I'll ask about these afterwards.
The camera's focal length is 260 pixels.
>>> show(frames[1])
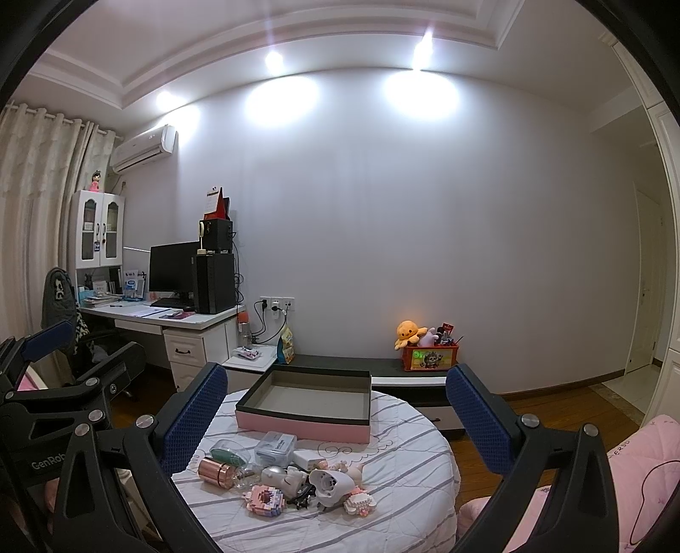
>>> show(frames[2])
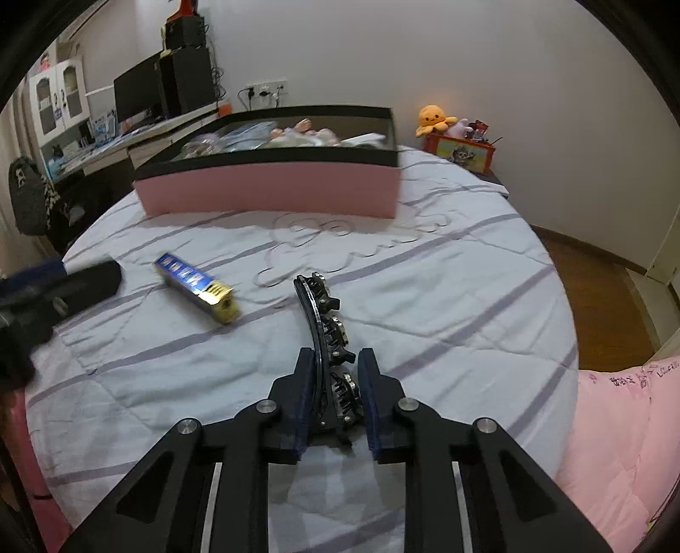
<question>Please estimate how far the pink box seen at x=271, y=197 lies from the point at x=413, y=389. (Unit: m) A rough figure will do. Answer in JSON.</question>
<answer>{"estimate_m": 0.2}</answer>
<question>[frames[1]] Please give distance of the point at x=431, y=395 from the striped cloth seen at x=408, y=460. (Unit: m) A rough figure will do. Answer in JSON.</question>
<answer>{"estimate_m": 1.0}</answer>
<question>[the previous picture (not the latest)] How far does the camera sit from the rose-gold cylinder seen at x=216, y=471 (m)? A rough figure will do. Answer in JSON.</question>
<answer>{"estimate_m": 0.3}</answer>
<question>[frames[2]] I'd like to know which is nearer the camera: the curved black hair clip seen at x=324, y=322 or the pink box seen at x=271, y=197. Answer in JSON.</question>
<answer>{"estimate": "curved black hair clip"}</answer>
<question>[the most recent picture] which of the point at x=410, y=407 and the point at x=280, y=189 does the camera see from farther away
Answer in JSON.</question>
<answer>{"estimate": "point at x=280, y=189"}</answer>
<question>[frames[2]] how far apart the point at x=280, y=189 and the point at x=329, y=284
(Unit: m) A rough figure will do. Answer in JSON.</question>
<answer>{"estimate_m": 0.1}</answer>
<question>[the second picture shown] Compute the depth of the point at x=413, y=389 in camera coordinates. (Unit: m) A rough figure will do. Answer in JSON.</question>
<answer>{"estimate_m": 0.1}</answer>
